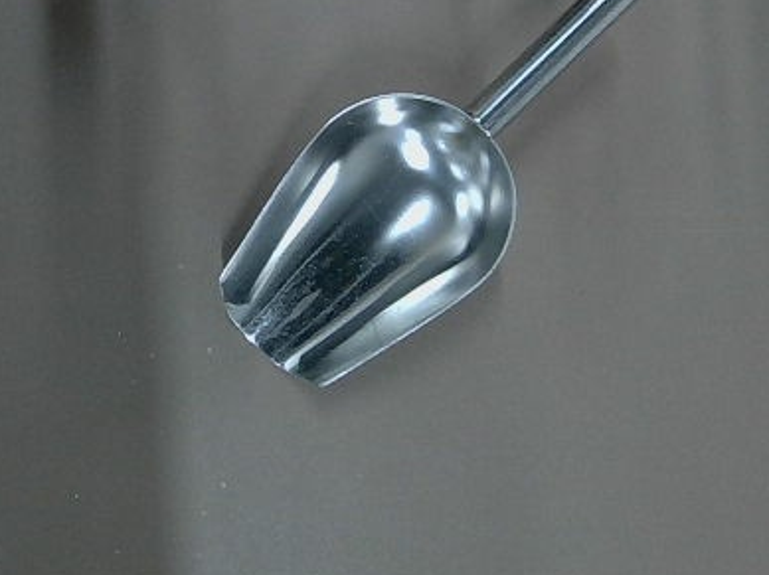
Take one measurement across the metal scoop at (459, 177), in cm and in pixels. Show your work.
True size ≈ 8.1 cm
Endpoints: (399, 93), (508, 244)
Size in the image = √((508 - 399)² + (244 - 93)²) = 186 px
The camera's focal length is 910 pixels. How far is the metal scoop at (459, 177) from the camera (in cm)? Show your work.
Depth = focal length · true size / size in the image = 910 · 8.1 / 186 = 39.6 cm
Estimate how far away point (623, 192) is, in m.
0.441
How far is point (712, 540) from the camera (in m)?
0.432
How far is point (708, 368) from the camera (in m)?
0.436
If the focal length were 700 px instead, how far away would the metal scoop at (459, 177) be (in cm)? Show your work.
Depth = focal length · true size / size in the image = 700 · 8.1 / 186 = 30.5 cm
